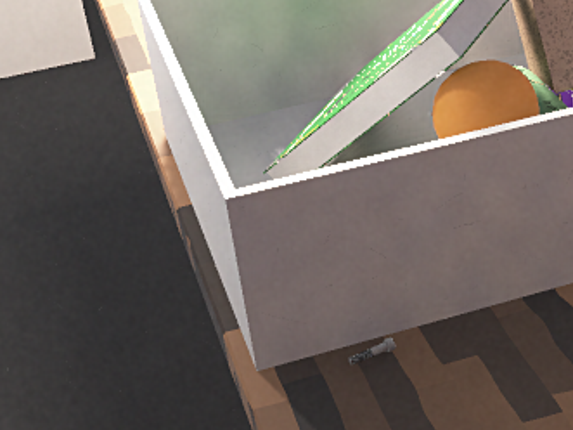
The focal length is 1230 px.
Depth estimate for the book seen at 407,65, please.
74.1cm.
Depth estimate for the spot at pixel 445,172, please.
68.2cm.
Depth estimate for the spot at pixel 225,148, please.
93.3cm.
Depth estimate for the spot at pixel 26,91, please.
271.0cm.
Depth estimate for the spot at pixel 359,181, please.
67.0cm.
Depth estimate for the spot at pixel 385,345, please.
71.5cm.
